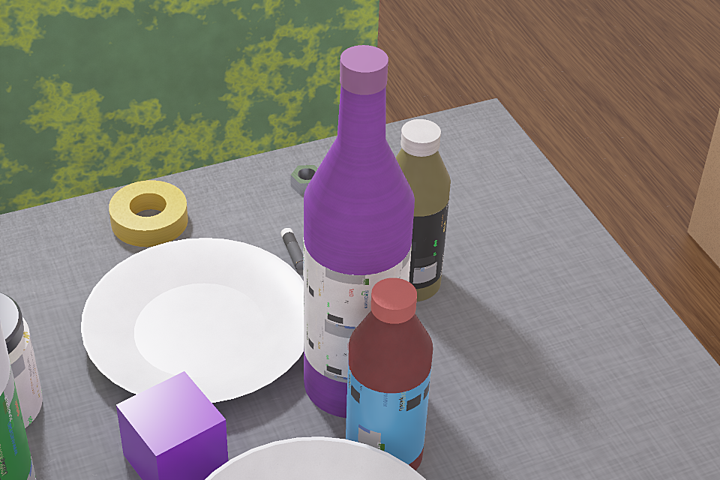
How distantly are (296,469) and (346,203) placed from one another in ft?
0.65

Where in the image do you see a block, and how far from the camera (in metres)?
[172,432], 0.905 metres

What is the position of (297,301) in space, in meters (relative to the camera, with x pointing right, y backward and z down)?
(-0.051, -1.061, 0.050)

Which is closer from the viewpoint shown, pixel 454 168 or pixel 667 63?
pixel 454 168

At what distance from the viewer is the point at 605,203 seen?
8.070ft

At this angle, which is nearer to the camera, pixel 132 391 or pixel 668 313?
pixel 132 391

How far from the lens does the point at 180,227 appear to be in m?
1.13

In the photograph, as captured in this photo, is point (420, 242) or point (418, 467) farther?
point (420, 242)

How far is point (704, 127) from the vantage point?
2646 mm

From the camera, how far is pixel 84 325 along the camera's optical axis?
1.03 metres

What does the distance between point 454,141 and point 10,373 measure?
56.2 cm

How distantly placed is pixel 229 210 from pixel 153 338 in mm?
169

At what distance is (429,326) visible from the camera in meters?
1.06

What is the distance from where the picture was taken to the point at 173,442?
0.90m

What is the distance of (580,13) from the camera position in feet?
9.67

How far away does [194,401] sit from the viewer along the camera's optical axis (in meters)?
0.93

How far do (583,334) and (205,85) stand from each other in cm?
65.6

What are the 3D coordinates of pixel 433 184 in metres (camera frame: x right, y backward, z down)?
(0.056, -1.010, -0.043)
